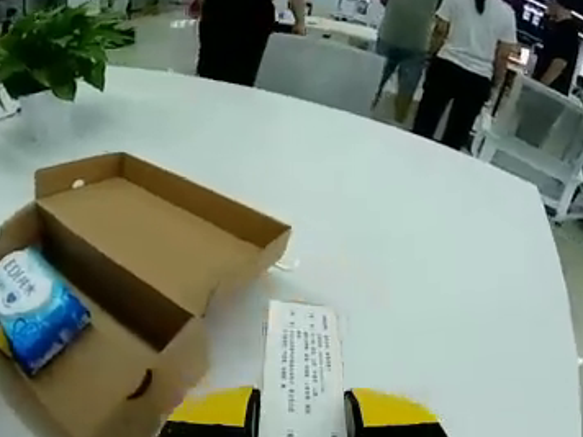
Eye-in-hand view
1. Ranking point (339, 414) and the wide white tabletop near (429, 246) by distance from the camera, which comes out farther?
wide white tabletop near (429, 246)
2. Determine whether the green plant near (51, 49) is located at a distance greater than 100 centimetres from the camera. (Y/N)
N
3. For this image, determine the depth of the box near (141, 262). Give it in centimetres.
30.9
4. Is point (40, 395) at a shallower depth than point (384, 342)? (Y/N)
Y
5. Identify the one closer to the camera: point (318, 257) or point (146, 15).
point (318, 257)
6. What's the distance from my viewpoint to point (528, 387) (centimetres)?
32.2
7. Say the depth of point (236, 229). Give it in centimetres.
41.4
